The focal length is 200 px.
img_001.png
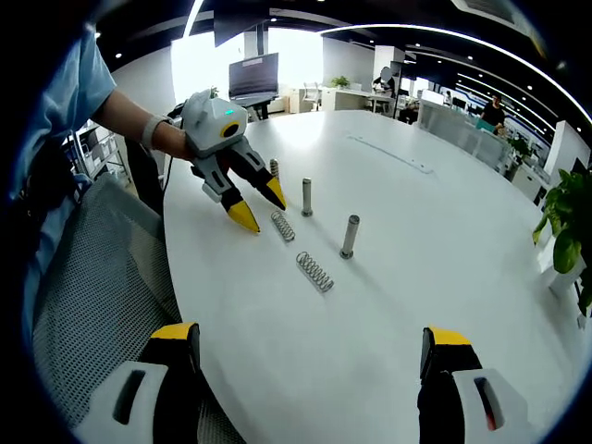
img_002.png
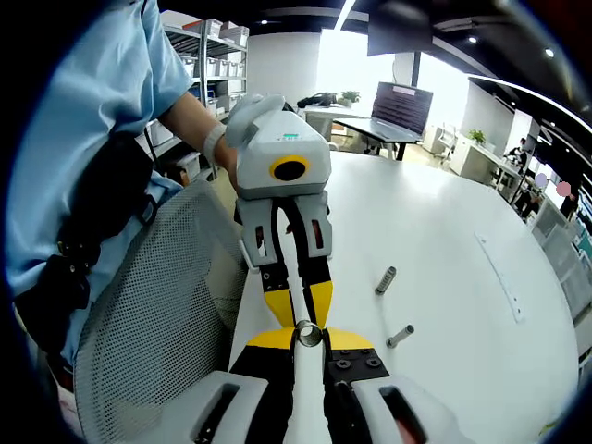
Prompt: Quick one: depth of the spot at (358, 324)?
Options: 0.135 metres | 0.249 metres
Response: 0.249 metres

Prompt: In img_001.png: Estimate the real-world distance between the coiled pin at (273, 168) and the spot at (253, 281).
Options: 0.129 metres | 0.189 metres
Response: 0.189 metres

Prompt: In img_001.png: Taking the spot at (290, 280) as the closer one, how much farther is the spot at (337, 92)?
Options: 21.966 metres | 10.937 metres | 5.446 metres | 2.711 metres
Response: 2.711 metres

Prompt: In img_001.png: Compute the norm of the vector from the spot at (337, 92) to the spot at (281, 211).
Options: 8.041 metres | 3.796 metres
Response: 3.796 metres

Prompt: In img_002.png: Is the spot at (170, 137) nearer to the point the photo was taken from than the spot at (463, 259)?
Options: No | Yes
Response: No

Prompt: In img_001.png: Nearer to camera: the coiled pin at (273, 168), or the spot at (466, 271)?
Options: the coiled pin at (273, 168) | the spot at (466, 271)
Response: the spot at (466, 271)

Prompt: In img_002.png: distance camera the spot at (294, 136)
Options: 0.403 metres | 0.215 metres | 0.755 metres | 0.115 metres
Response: 0.115 metres

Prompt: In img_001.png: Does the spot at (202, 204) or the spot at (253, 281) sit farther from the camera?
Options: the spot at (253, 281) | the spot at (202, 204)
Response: the spot at (202, 204)

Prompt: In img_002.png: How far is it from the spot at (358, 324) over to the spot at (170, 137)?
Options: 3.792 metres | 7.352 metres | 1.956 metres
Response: 1.956 metres

